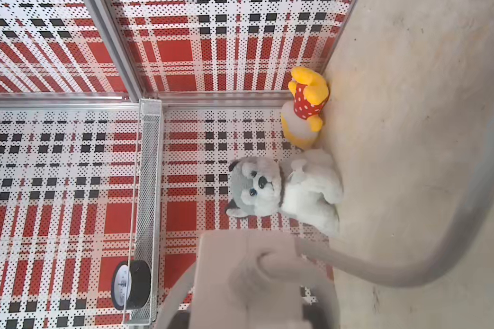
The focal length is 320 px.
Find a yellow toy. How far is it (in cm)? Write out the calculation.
Location: (301, 121)
Edge pixels: (295, 145), (313, 71)
Size in pixels = sqrt((313 - 295)^2 + (145 - 71)^2) = 76 px
Real size: about 16.8 cm
Depth = focal length * real size / size in pixels = 320 * 16.8 / 76 = 70.7 cm
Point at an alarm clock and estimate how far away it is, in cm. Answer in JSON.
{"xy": [131, 283], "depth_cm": 61.0}
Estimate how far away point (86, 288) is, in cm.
70.3
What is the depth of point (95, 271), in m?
0.717
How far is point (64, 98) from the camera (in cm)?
83.4
